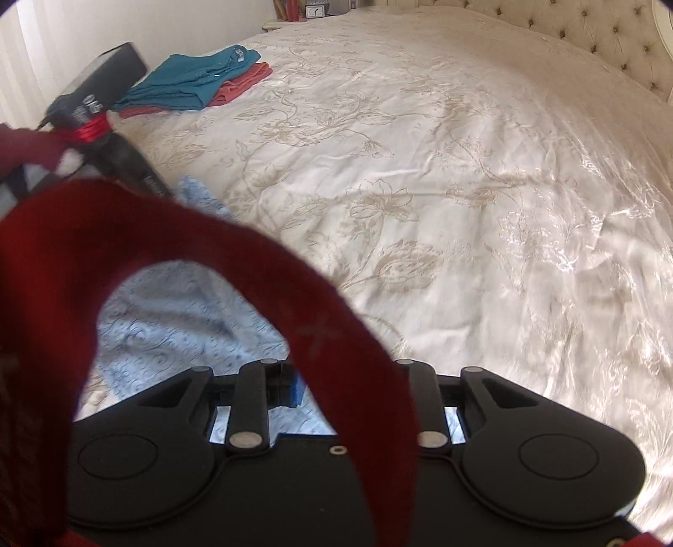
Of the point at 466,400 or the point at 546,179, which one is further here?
the point at 546,179

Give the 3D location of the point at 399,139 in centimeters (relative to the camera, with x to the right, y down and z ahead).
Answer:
(7.5, -17.6, 36.7)

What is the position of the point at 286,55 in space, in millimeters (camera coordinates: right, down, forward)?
(-133, -544, 620)

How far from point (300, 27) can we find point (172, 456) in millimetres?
1234

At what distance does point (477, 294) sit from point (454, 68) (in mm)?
636

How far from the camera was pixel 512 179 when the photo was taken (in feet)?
1.065

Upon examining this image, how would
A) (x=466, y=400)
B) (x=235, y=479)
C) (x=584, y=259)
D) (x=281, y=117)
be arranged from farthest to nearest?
(x=281, y=117), (x=584, y=259), (x=466, y=400), (x=235, y=479)

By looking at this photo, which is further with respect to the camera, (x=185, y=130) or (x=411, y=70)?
(x=411, y=70)

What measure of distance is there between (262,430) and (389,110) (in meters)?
0.461

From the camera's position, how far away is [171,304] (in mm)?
233

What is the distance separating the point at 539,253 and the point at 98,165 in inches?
14.98

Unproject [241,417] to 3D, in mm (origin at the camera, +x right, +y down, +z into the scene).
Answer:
(-24, 33, 67)

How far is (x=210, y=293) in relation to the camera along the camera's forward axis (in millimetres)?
235

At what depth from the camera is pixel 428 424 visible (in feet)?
0.212

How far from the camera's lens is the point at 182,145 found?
37.9 cm

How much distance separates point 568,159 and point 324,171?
1.239 feet

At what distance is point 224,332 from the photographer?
21.8 centimetres

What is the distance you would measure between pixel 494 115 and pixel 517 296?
36.8 cm

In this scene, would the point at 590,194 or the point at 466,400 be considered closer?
the point at 466,400

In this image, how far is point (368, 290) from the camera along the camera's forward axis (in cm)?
24.3

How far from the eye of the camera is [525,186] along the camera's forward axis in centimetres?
31.6

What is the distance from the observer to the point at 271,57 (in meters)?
0.613

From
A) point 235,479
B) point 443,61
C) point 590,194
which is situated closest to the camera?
point 235,479
